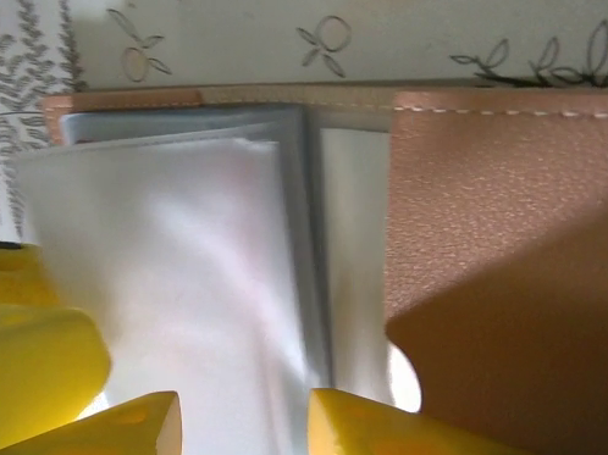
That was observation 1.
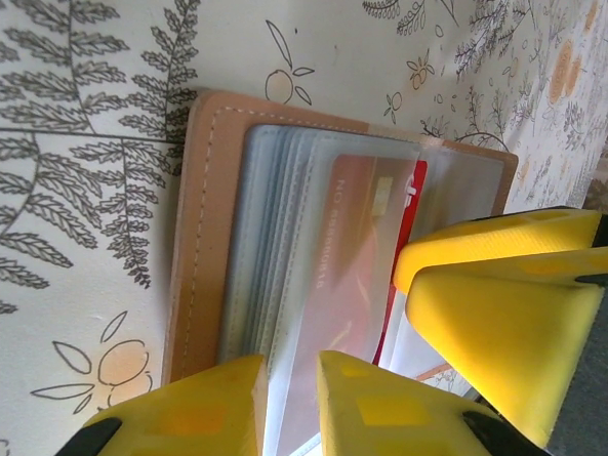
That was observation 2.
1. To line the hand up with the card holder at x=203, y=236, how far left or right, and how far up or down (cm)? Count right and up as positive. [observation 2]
[-1.7, 3.6]
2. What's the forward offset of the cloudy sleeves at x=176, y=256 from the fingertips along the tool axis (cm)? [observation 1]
1.9
